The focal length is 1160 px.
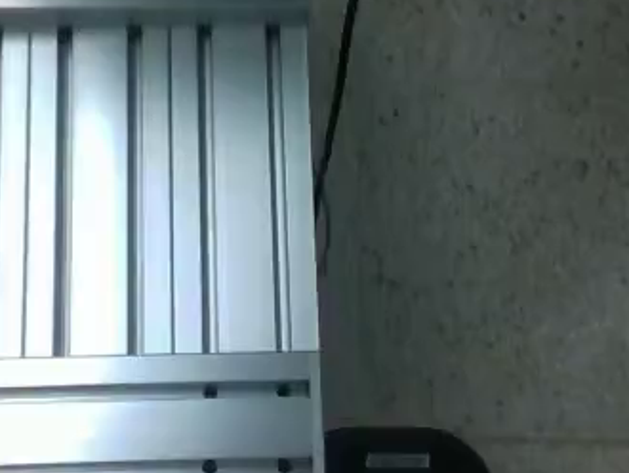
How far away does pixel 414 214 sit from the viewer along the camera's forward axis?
50.97 inches

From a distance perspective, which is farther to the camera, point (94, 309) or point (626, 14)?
point (626, 14)

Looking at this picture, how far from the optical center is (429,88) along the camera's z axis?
1.328 metres

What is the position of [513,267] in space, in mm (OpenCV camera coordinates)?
(217, 34, 1292)

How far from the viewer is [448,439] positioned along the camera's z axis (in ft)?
2.749

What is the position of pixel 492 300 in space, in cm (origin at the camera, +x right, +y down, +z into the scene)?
(19.2, 6.9, 128.3)

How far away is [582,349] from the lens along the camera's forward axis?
128.0 cm

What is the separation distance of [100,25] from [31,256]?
104 millimetres

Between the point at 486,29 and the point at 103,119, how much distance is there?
36.41 inches

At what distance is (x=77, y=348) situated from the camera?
0.470 metres

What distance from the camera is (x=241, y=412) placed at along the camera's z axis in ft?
1.531

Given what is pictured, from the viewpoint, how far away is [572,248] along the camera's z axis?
130.2 centimetres

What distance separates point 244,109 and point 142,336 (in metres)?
0.106

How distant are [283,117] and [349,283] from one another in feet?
2.574

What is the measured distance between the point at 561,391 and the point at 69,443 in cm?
89.1

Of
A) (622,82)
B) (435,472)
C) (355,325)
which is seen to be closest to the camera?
(435,472)

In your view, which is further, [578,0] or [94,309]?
[578,0]

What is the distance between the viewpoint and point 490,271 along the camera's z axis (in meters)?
1.289

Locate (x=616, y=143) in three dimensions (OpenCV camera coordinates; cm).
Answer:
(33.8, -10.5, 133.2)

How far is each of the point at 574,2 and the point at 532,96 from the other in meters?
0.127

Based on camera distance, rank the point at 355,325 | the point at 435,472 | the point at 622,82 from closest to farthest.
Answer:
the point at 435,472 → the point at 355,325 → the point at 622,82

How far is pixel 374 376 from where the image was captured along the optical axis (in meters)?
1.255

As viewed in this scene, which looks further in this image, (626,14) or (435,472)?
(626,14)
